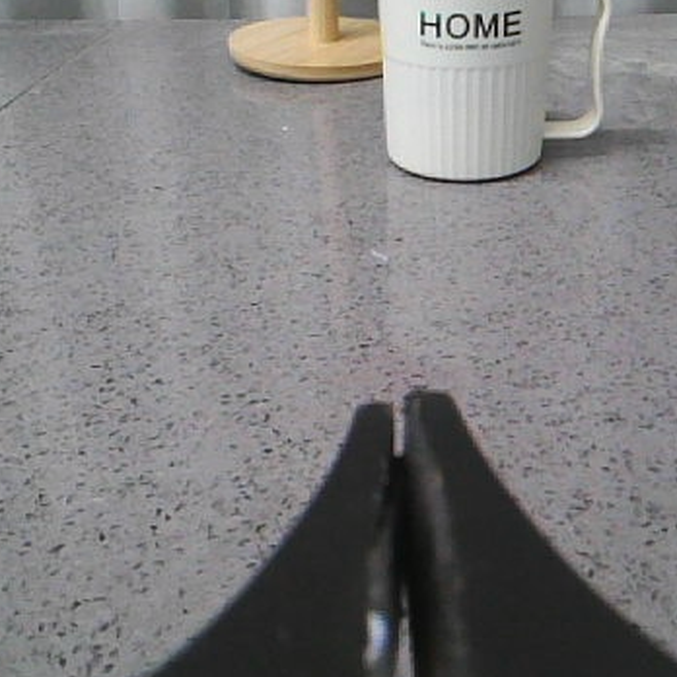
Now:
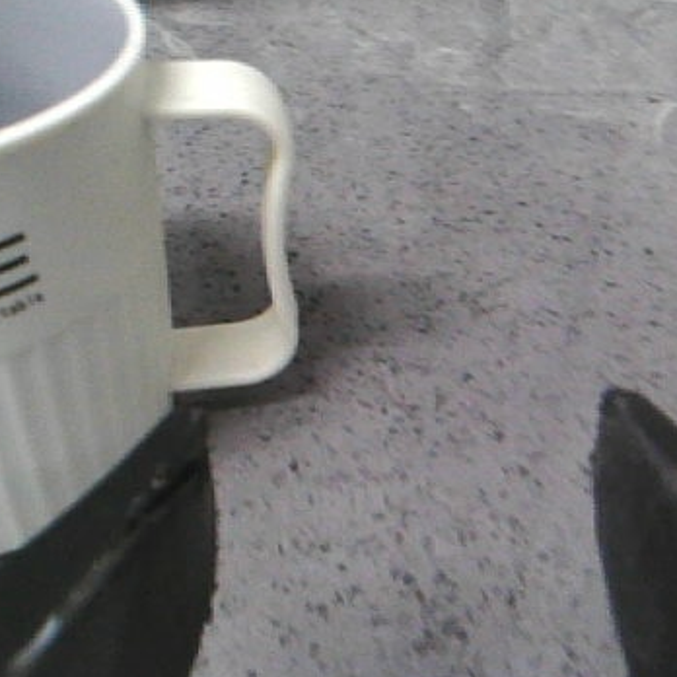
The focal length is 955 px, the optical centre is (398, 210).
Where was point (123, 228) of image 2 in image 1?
[545, 28]
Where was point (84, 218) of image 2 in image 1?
[537, 14]
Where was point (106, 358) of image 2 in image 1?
[532, 87]
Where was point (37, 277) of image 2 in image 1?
[521, 32]
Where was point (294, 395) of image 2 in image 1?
[597, 155]
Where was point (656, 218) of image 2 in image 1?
out of view
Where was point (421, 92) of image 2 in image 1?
[651, 77]
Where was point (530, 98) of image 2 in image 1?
out of view
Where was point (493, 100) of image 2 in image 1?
out of view
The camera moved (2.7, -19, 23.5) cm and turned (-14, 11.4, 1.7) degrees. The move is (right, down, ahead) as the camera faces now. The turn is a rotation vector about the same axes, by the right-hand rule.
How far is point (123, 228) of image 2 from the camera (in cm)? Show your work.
Same point in image 1: (545, 28)
Lens distortion: small
Without the rotation = (545, 28) rotated by (14, -11.4, -1.7) degrees = (348, -230)
Shift in y = -230 - 228 = -458 px
Pixels from centre = -230 - 210 = -440 px
Depth = (focal length * move down - pixels from centre * move ahead) / shift = (955 * (-19) - (-440) * 23.5) / (-458) = (-18145 - (-10340)) / (-458) = -7805 / (-458) = 17.0 cm
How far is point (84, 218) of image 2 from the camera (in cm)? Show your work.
Same point in image 1: (537, 14)
Lens distortion: small
Without the rotation = (537, 14) rotated by (14, -11.4, -1.7) degrees = (339, -247)
Shift in y = -247 - 218 = -465 px
Pixels from centre = -247 - 210 = -457 px
Depth = (focal length * move down - pixels from centre * move ahead) / shift = (955 * (-19) - (-457) * 23.5) / (-465) = (-18145 - (-10739.5)) / (-465) = -7405.5 / (-465) = 15.9 cm
